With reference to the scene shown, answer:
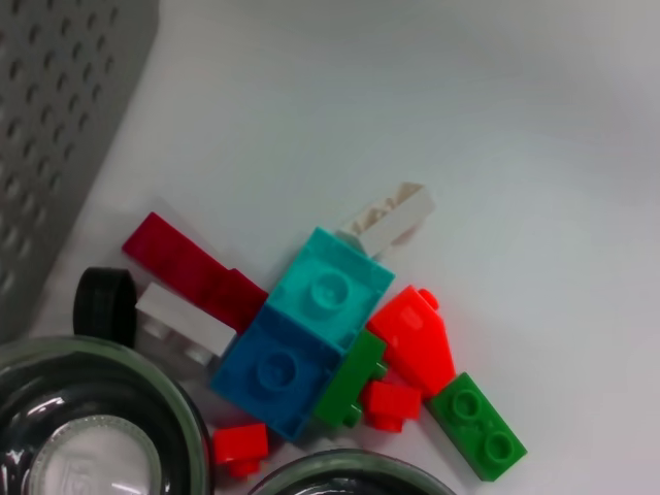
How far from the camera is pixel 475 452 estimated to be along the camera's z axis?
0.198m

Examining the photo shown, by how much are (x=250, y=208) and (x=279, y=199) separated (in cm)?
1.1

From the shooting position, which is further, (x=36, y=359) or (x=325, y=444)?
(x=325, y=444)

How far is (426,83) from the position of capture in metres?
0.243

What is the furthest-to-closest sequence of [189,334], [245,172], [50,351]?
[245,172]
[189,334]
[50,351]

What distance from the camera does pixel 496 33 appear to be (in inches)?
9.93

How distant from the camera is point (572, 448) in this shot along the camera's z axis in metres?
0.209

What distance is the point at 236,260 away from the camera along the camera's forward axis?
21.6 cm

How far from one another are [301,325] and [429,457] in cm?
6.0

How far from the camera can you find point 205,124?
0.753ft

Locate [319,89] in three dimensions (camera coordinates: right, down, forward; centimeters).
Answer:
(-0.2, -6.1, 23.8)

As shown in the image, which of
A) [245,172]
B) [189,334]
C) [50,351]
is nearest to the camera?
[50,351]

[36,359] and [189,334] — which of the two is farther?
[189,334]

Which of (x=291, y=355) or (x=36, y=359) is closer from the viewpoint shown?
(x=36, y=359)

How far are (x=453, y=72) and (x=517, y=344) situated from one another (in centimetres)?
10.7

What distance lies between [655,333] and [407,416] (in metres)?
0.097

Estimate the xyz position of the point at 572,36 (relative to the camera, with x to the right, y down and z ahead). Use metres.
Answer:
(0.100, -0.086, 0.255)

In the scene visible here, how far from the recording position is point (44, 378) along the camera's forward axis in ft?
0.563

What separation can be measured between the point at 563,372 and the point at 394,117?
4.31 inches

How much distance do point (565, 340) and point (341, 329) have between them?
0.258 feet

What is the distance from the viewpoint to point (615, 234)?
232 millimetres

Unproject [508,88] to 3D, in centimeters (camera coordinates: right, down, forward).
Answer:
(7.2, -6.3, 24.5)

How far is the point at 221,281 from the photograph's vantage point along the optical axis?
207 millimetres
